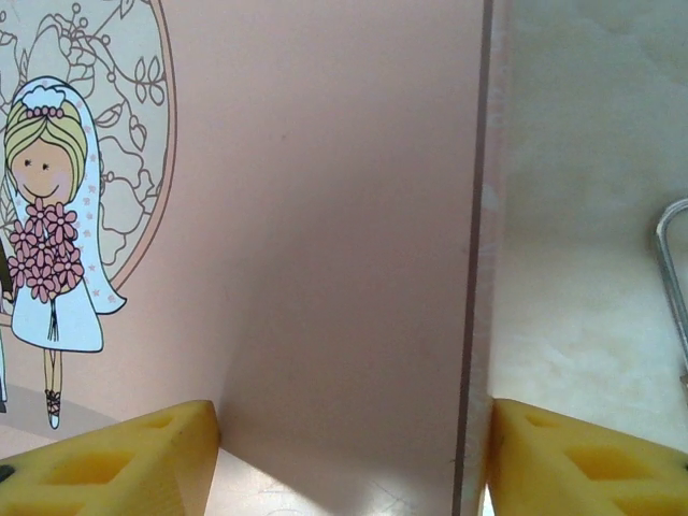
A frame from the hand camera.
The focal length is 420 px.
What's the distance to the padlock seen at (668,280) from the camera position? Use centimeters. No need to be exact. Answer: 13cm
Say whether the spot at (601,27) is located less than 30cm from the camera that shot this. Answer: Yes
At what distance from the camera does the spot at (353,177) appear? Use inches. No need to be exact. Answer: 3in
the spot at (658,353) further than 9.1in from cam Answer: No
